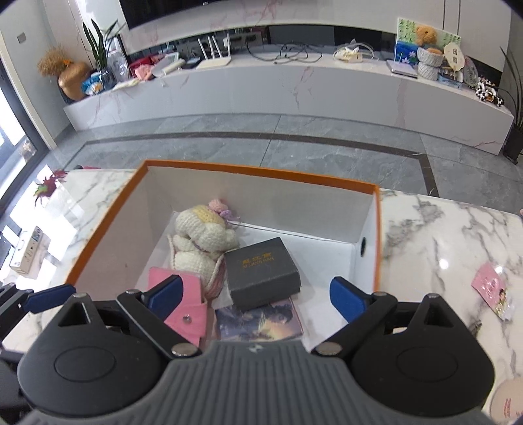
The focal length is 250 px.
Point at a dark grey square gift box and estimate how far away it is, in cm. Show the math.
Location: (261, 271)
Endpoints: (228, 284), (294, 264)
Apparent size = √((294 − 228)² + (284 − 264)²) = 69 px
True size ≈ 7.2 cm
Depth = focal length × true size / apparent size = 250 × 7.2 / 69 = 26.1 cm
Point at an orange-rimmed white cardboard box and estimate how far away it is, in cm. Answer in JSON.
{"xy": [261, 171], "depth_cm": 26.0}
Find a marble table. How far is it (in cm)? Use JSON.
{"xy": [441, 229], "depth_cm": 30.3}
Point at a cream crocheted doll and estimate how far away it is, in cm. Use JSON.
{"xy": [204, 234], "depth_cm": 27.7}
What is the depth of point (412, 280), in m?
0.269
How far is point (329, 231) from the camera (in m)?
0.307
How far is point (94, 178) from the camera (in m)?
0.515
